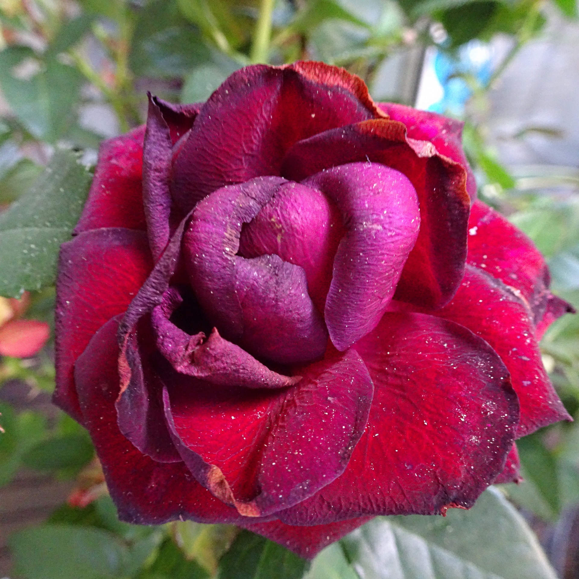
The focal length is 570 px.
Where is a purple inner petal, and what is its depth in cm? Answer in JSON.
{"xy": [251, 283], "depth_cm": 9.4}
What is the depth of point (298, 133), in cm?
10.6
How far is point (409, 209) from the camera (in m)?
0.09
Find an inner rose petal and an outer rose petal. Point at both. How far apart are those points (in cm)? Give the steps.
Inner rose petal: pixel (366, 244), depth ~ 9.0 cm
Outer rose petal: pixel (421, 424), depth ~ 9.3 cm
Gap in the image plane ~ 3.1 cm
Depth gap = 9.3 - 9.0 = 0.3 cm
Total distance = sqrt(gap in the image plane**2 + depth gap**2) = sqrt(3.1**2 + 0.3**2) = 3.1 cm
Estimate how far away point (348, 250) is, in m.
0.09
